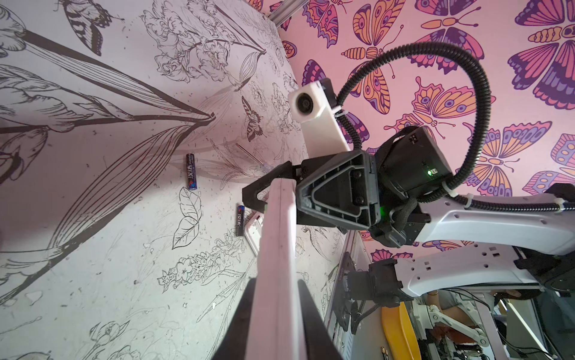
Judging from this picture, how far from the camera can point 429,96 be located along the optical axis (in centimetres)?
59.5

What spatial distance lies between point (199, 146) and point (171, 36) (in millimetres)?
158

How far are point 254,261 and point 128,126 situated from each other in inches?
9.00

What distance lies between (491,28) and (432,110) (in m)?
0.199

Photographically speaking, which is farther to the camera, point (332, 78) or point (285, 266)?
point (332, 78)

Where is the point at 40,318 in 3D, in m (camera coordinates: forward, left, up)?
(0.133, 0.155, -0.088)

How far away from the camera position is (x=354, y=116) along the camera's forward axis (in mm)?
701

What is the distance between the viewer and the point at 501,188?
579 millimetres

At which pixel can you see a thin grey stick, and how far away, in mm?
(249, 154), 355 mm

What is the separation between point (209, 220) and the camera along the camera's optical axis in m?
0.259

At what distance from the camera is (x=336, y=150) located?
0.220 meters

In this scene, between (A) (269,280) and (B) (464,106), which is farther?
(B) (464,106)

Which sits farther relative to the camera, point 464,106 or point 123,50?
point 464,106

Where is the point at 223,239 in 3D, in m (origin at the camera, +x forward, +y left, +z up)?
(0.270, 0.070, -0.079)

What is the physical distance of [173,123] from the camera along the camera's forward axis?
25.7 cm

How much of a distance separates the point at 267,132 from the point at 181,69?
199 mm

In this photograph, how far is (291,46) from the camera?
2.397 feet

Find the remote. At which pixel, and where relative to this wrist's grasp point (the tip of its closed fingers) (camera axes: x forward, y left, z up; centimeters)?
(254, 230), offset (21.7, 3.3, -2.8)

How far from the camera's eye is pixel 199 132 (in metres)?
0.286
